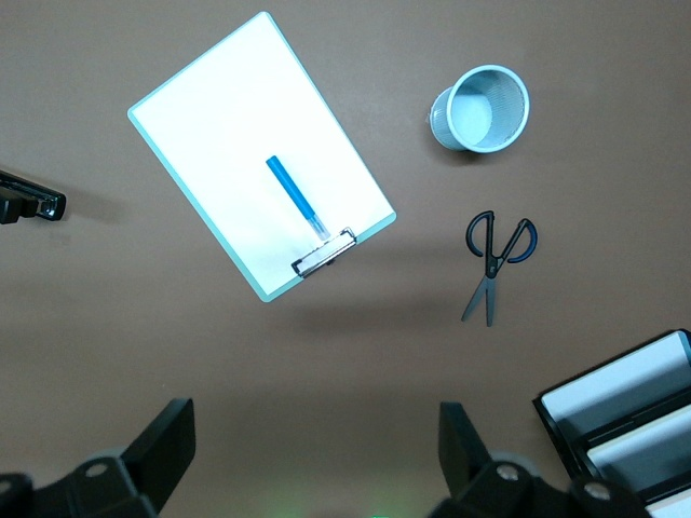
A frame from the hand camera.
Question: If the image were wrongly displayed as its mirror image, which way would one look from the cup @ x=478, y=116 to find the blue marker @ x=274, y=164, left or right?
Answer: Right

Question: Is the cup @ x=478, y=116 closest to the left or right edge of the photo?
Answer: Right

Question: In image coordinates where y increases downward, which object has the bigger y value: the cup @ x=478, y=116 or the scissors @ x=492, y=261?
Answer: The scissors

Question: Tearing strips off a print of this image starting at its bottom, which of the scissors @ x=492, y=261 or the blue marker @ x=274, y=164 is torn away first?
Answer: The scissors

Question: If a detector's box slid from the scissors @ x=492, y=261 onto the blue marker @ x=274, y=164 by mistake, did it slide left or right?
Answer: Left

